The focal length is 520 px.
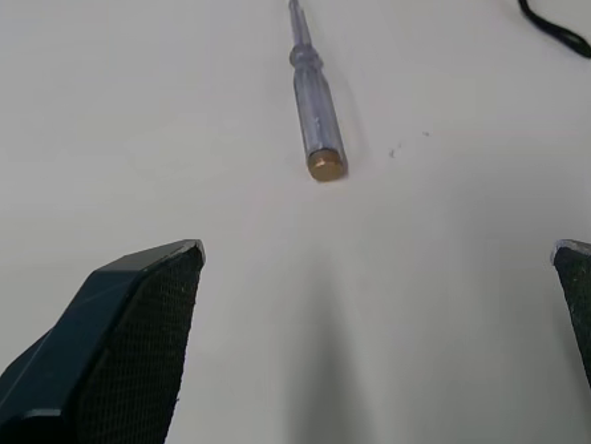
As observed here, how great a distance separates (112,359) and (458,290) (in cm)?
12.7

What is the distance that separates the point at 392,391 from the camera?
15.4cm

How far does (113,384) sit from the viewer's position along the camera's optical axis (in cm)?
6.5

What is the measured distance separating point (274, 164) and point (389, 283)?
6.8 centimetres

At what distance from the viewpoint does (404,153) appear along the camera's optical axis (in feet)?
0.665

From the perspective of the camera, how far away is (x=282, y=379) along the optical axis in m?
0.159

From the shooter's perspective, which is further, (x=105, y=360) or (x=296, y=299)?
(x=296, y=299)

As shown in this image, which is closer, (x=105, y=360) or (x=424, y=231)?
(x=105, y=360)

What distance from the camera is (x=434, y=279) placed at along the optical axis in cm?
17.0

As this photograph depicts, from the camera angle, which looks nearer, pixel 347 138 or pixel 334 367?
pixel 334 367

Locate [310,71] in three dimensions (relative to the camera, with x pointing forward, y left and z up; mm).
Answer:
(225, -7, 65)

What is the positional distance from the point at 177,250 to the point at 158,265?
0.012 metres

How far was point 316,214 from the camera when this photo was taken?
0.191m

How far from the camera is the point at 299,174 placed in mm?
202

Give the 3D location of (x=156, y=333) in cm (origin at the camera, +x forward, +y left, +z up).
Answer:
(7.9, 2.1, -1.6)

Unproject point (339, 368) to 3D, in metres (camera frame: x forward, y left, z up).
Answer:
(0.159, -0.014, -0.045)

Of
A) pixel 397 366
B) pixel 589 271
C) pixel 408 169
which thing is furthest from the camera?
pixel 408 169

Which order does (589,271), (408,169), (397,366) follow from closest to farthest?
(589,271)
(397,366)
(408,169)

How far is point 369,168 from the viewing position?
20.0cm

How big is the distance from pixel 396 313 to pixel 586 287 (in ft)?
0.269

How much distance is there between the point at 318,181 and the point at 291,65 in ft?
0.215

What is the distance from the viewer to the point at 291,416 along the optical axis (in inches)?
6.02

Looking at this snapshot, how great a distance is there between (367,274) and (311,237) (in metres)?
0.025
